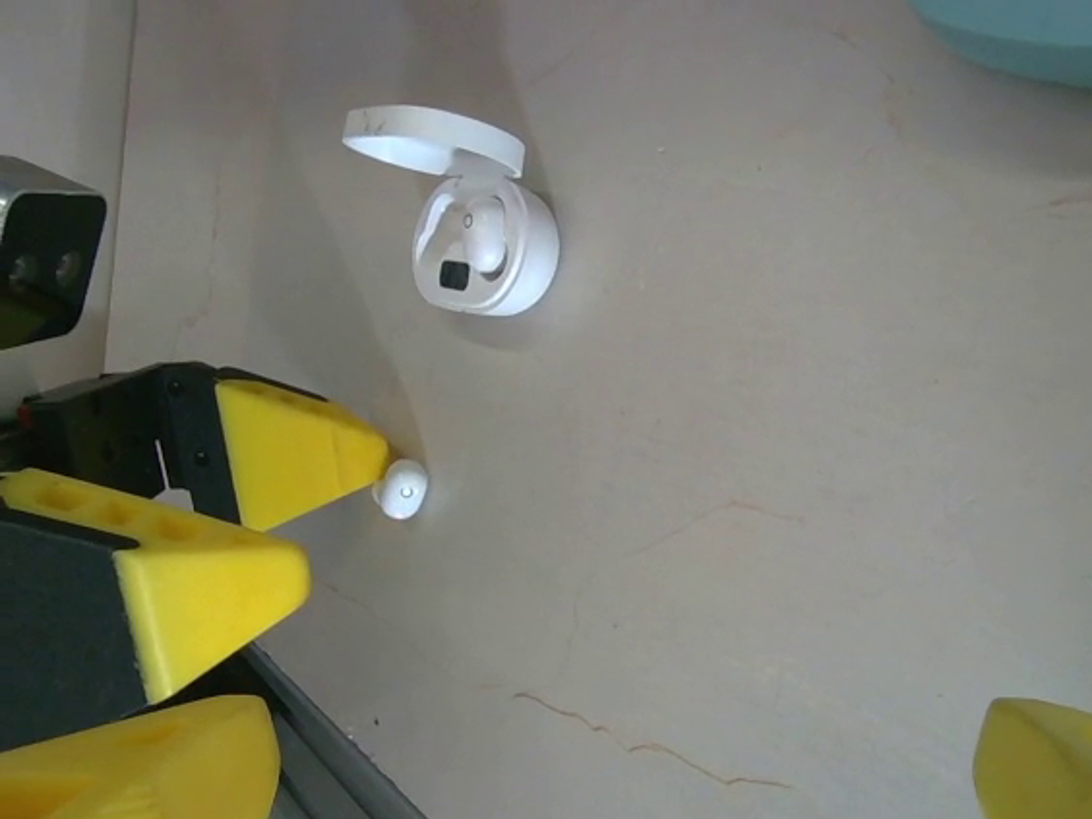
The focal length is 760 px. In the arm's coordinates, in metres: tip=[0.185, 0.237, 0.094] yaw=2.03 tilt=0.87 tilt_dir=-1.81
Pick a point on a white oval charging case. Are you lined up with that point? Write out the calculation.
White oval charging case: at (475, 173)
Where the gripper would land, going straight down: (900, 645)
Offset right in the picture ≈ -0.122 m
Offset up in the picture ≈ 0.130 m
Picture right, in the arm's axes = (cos(yaw), sin(yaw)) = (cos(2.03), sin(2.03)) = (-0.443, 0.896)
Picture up, in the arm's axes = (-sin(yaw), cos(yaw)) = (-0.896, -0.443)
Move = offset right × picture right + offset up × picture up = -0.122 × (-0.443, 0.896) + 0.130 × (-0.896, -0.443) = (-0.062, -0.167) m
Goal = tip + move = (0.185, 0.237) + (-0.062, -0.167) = (0.123, 0.070) m
Length of the move = √((-0.062)² + (-0.167)²) = 0.178 m
Lined up (within 0.02 m)? 0.178 ≥ 0.02, so no
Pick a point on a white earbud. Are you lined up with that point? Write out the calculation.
White earbud: at (485, 241)
Where the gripper would land, going straight down: (900, 645)
Offset right in the picture ≈ -0.109 m
Offset up in the picture ≈ 0.103 m
Picture right, in the arm's axes = (cos(yaw), sin(yaw)) = (cos(2.03), sin(2.03)) = (-0.443, 0.896)
Picture up, in the arm's axes = (-sin(yaw), cos(yaw)) = (-0.896, -0.443)
Move = offset right × picture right + offset up × picture up = -0.109 × (-0.443, 0.896) + 0.103 × (-0.896, -0.443) = (-0.044, -0.143) m
Goal = tip + move = (0.185, 0.237) + (-0.044, -0.143) = (0.141, 0.094) m
Length of the move = √((-0.044)² + (-0.143)²) = 0.150 m
Lined up (within 0.02 m)? 0.150 ≥ 0.02, so no
